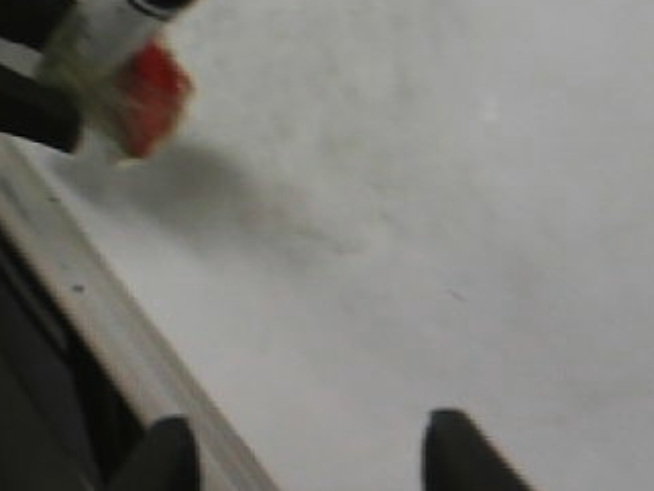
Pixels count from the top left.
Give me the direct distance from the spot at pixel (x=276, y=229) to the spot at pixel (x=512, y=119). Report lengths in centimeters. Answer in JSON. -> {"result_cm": 7.0}
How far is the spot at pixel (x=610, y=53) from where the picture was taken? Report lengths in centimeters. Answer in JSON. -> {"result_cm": 21.4}
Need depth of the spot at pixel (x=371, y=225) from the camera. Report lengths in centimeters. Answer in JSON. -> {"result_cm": 24.4}
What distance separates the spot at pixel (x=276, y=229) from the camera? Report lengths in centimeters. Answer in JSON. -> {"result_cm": 26.1}
